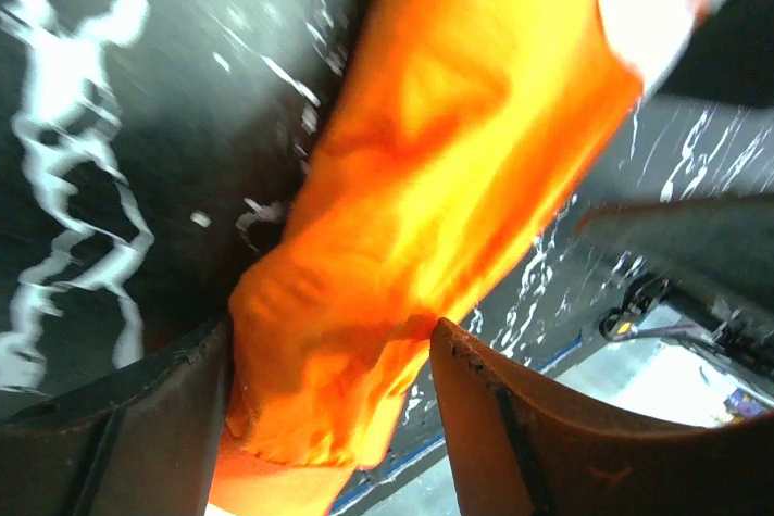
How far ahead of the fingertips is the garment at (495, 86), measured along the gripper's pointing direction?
0.6 inches

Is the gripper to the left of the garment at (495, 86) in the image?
Yes

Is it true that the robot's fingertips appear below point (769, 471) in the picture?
No

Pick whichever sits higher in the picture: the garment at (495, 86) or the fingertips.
The garment at (495, 86)

